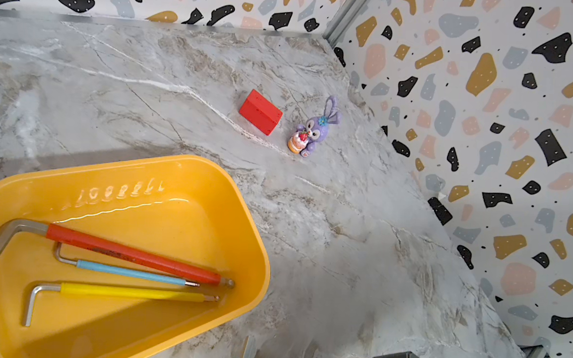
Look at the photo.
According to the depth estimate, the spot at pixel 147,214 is 0.34 m from the camera.
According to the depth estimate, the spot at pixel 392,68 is 0.79 m from the camera.
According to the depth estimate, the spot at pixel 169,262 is 0.31 m from the camera.
